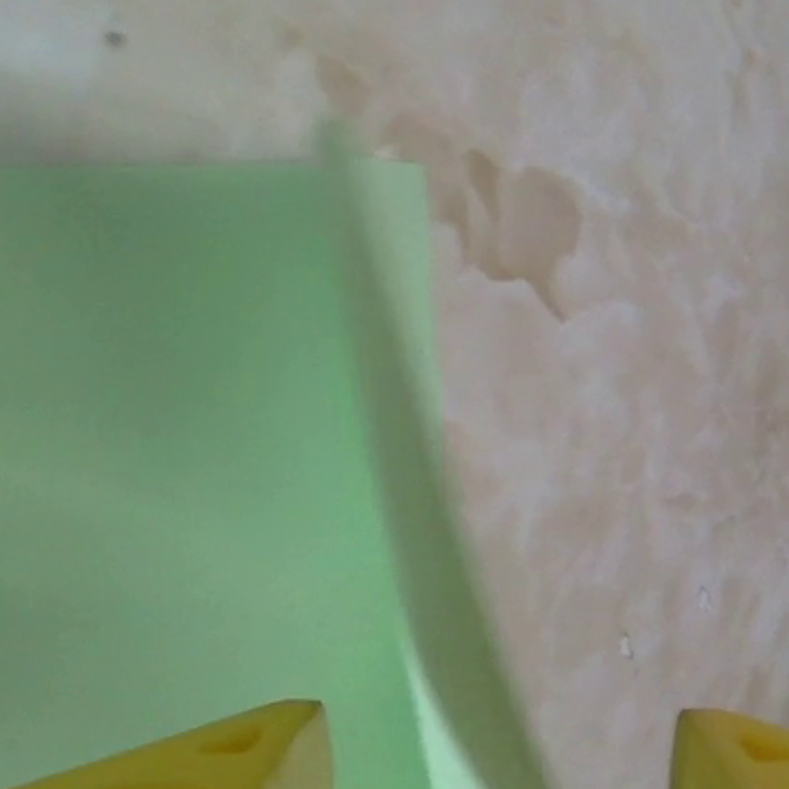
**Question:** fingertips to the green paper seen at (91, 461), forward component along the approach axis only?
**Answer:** 1.1 in.

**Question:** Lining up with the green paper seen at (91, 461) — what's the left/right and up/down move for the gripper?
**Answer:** Left: 2.1 in, then up: 0.9 in.

